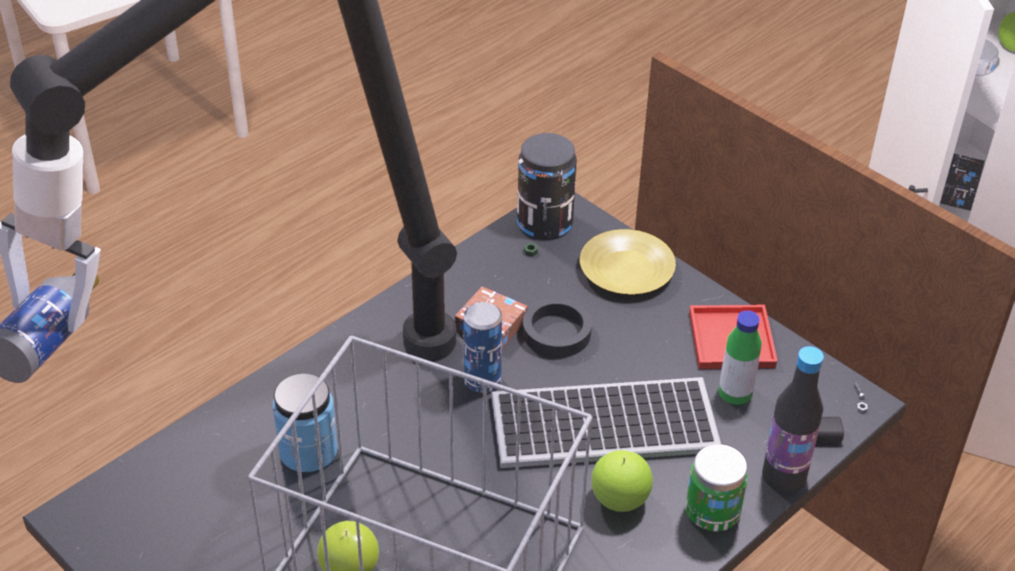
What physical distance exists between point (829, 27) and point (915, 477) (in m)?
1.773

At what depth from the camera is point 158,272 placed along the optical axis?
322.0 centimetres

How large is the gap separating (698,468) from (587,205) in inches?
25.37

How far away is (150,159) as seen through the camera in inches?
137.95

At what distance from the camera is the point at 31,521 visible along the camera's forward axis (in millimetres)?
1924

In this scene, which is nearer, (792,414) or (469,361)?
(792,414)

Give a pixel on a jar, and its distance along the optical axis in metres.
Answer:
(546, 185), 2.261 metres

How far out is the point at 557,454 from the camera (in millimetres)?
2002

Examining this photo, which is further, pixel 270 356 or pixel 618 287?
pixel 270 356

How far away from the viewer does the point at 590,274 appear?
2.259 meters

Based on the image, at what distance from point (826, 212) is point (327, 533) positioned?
0.986 meters

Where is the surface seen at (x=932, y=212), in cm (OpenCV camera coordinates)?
(62.6, -10.7, 219.7)

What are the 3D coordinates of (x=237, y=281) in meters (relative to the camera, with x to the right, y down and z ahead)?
(-0.581, -0.009, 3.204)

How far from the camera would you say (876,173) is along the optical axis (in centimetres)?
226.2

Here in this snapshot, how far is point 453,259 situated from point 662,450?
1.259 ft

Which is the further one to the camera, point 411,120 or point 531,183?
point 411,120

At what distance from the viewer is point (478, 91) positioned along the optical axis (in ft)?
12.205

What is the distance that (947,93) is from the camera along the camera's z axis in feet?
8.293
